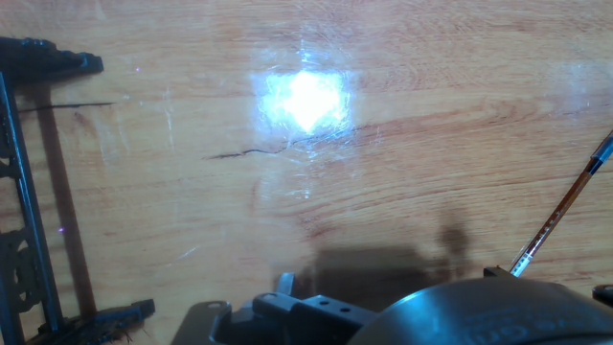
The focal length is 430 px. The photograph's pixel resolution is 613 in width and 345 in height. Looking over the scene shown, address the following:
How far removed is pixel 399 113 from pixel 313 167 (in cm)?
9.9

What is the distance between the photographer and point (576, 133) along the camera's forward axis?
42.2 cm

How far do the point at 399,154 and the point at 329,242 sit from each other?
0.110 metres

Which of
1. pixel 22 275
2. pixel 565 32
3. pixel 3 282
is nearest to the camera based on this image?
pixel 3 282

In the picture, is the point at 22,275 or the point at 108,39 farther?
the point at 108,39

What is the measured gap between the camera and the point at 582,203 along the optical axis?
0.423 m

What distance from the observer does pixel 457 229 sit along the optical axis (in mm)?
424

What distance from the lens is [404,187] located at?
0.424m

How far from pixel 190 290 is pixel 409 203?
232mm

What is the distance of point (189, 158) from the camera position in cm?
42.4

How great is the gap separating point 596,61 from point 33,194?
1.716 feet

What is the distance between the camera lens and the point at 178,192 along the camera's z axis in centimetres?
42.5

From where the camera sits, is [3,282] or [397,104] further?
[397,104]

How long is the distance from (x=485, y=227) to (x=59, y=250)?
417 mm

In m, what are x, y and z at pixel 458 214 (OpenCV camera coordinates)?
(0.142, 0.039, 0.424)

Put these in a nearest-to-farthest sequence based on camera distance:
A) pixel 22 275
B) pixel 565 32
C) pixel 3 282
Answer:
pixel 3 282, pixel 22 275, pixel 565 32

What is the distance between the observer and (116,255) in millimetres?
427

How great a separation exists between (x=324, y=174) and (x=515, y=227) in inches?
7.62

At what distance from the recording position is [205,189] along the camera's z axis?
1.393 feet

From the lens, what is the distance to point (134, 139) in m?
0.424

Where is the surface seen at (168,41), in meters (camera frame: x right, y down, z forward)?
(-0.140, -0.129, 0.422)

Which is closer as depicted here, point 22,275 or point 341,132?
point 22,275

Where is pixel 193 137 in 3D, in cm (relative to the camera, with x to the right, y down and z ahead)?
(-11.6, -3.6, 42.4)
